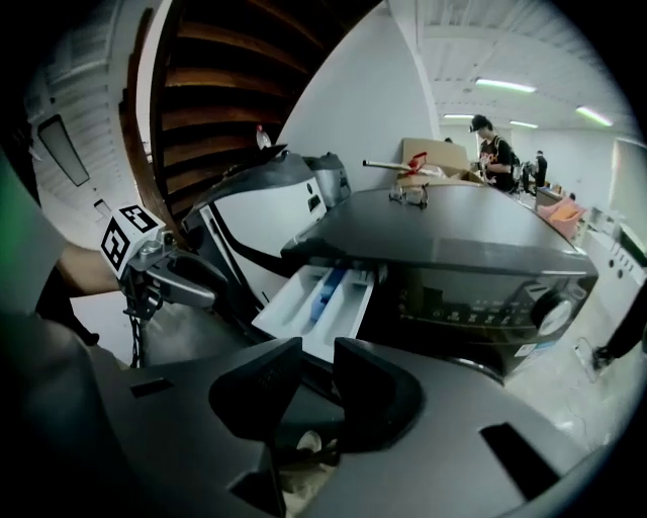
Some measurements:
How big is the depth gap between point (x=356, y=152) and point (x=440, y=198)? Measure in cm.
94.7
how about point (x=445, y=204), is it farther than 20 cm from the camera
yep
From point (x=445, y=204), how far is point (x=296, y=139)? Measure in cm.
169.4
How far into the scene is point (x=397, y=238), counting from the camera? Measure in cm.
23.3
